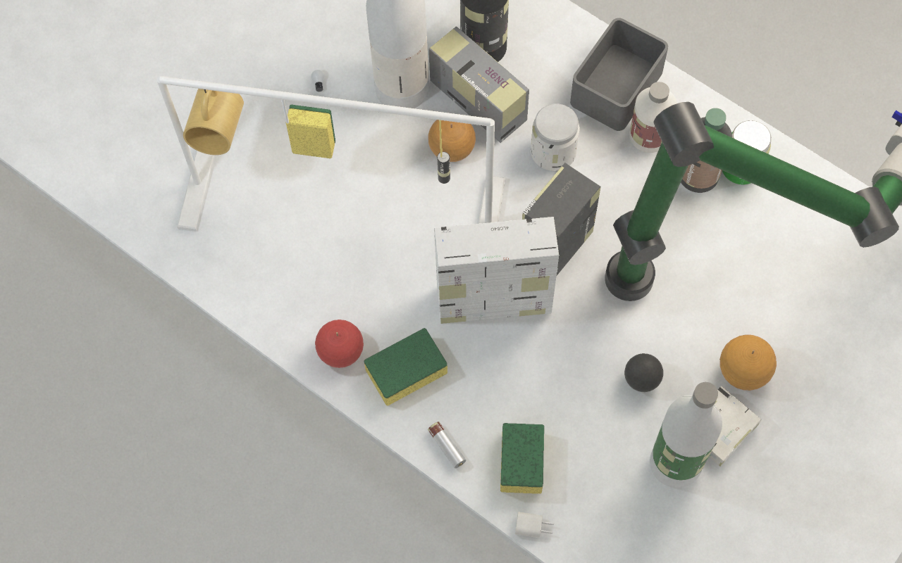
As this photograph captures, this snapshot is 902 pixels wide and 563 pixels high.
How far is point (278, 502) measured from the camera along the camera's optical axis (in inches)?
119.13

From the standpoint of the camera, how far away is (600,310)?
2.246 metres

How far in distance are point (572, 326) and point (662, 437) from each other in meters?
0.283

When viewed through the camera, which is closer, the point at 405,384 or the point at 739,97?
the point at 405,384

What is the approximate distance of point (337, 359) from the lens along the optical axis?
216.5 cm

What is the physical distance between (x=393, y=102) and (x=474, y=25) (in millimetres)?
179

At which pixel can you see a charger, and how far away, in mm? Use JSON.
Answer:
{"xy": [530, 525], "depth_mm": 2095}

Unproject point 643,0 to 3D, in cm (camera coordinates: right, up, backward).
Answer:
(45.4, 66.5, -350.7)

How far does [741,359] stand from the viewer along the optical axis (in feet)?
7.001

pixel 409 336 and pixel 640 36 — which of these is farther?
pixel 640 36

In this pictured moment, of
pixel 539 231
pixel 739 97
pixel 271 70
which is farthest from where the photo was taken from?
pixel 739 97

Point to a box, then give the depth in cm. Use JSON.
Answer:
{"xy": [478, 83], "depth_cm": 229.8}

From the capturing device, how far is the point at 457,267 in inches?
80.92

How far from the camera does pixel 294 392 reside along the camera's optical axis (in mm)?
3121

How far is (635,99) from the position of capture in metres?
2.329

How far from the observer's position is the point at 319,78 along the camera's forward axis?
239.5 cm

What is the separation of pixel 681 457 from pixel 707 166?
1.586 feet

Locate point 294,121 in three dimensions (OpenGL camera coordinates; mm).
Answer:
(-222, 227, -2104)

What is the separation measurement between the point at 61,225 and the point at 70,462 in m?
0.550
